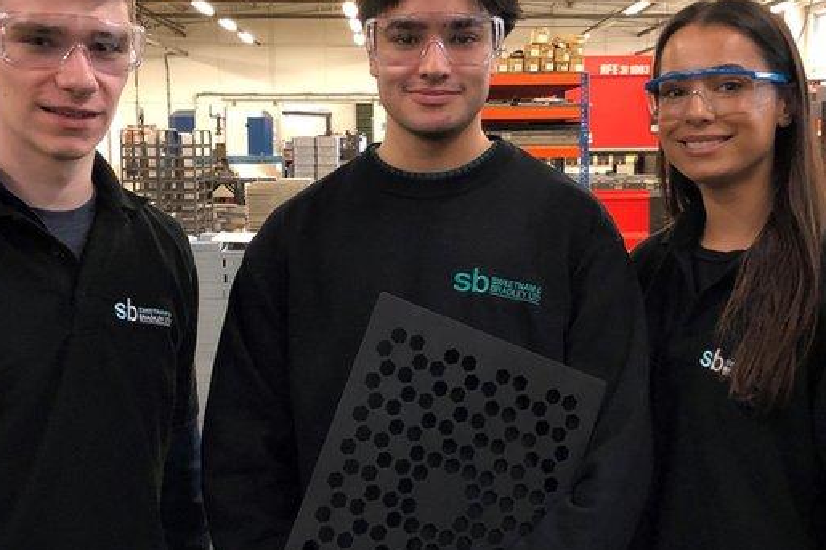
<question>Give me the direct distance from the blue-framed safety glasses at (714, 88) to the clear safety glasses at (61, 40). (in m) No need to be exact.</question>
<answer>0.7 meters</answer>
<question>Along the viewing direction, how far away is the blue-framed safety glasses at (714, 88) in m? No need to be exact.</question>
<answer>1.6 meters</answer>
